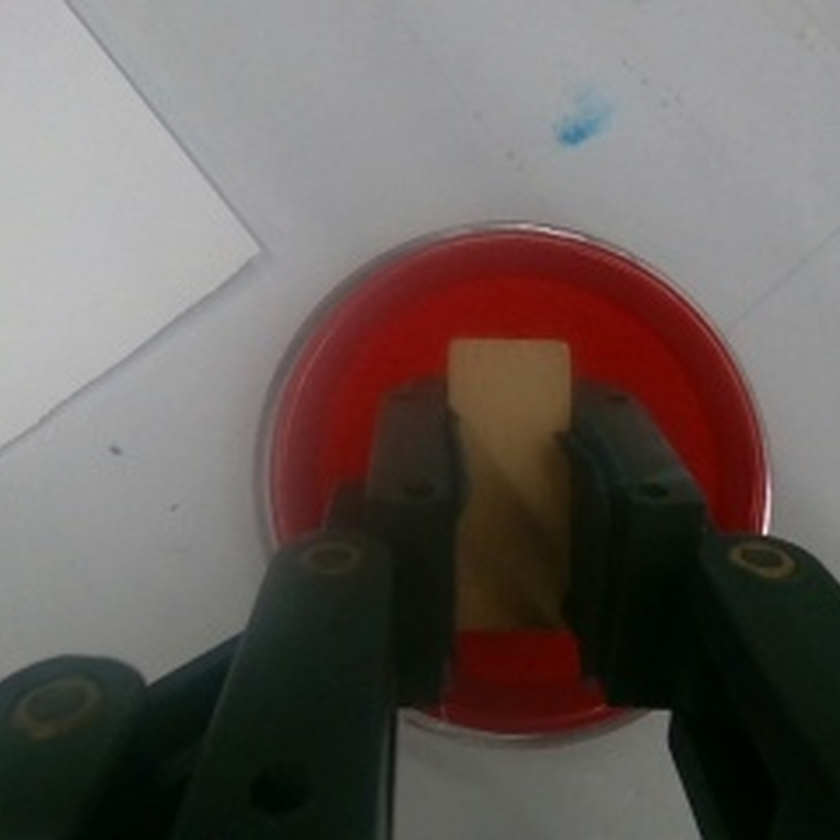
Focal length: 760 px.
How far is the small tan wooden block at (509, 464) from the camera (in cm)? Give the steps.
Physical span ~ 3.5 cm
Endpoints: (509, 341), (509, 628)
Span in the image = 628 - 341 = 287 px
Distance from the camera = focal length * physical span / span in the image = 760 * 3.5 / 287 = 9.3 cm
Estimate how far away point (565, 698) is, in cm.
11.0
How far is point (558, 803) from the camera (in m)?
0.122
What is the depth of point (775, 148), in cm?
14.4
